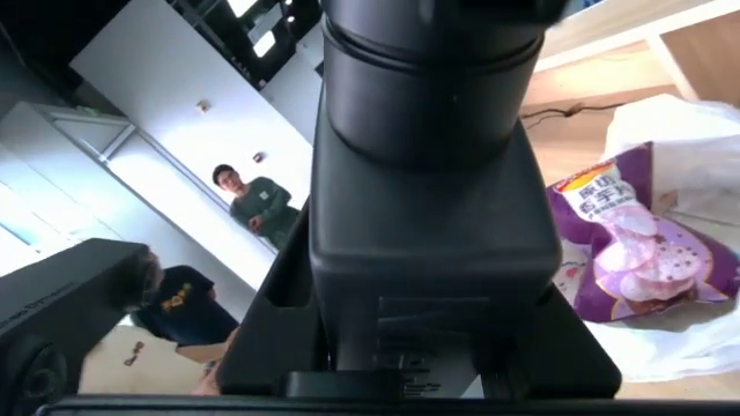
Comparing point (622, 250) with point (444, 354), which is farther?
point (622, 250)

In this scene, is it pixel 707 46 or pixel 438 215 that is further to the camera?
pixel 707 46

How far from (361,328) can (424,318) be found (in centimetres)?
1.2

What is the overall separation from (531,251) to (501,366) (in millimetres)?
36

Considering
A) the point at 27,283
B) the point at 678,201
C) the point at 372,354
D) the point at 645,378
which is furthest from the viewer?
the point at 678,201

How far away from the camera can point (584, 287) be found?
0.388 meters

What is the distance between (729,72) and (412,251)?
2.158 ft

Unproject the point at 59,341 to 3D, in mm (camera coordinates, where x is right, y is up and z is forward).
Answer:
(-89, -39, 109)

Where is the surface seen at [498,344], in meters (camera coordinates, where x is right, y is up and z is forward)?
(0.027, -0.028, 0.077)

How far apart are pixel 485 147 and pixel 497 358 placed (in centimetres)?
4.8

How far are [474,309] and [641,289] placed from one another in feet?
1.271

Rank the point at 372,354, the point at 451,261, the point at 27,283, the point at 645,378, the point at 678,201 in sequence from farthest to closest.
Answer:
the point at 678,201 → the point at 645,378 → the point at 27,283 → the point at 372,354 → the point at 451,261

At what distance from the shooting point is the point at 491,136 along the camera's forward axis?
0.060m

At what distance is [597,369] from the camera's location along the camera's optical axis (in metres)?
0.069

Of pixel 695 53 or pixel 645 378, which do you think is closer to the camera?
pixel 645 378

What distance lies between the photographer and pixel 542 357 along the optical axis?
0.235 ft

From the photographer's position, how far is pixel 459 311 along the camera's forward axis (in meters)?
0.065

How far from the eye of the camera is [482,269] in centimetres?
5.7

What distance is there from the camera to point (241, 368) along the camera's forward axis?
0.067 m

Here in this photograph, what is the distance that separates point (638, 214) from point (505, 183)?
377 mm

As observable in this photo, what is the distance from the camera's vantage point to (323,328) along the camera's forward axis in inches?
3.07

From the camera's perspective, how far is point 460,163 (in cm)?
6.2

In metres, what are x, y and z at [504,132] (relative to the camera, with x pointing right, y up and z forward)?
(0.023, 0.012, 0.062)
